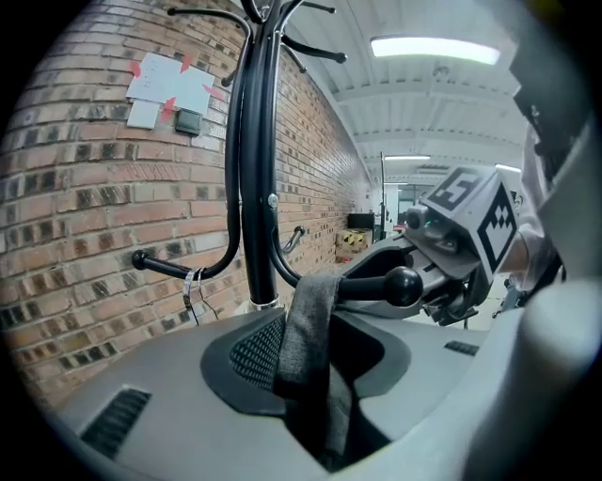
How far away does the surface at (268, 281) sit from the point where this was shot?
Close to 15.3 centimetres.
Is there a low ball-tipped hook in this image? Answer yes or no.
Yes
